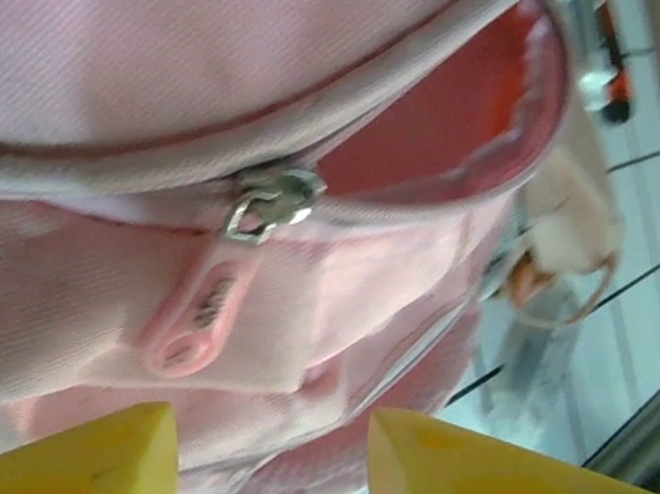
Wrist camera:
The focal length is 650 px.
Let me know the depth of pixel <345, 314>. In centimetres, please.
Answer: It's 13.9 cm away.
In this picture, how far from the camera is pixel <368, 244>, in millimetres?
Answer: That's 127 mm.
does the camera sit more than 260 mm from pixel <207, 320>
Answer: No.
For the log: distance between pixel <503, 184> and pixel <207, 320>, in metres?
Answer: I'd say 0.075 m.
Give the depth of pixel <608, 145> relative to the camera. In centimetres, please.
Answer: Depth: 58.0 cm.
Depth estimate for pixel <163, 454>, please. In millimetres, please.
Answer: Estimated at 83 mm.
